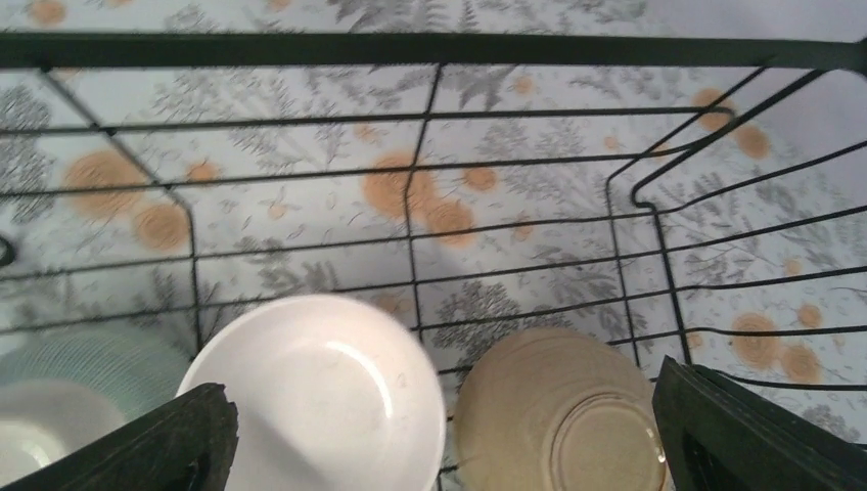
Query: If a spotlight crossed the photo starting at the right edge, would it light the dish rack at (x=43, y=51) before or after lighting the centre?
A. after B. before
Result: A
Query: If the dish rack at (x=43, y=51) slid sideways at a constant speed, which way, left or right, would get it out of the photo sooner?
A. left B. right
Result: A
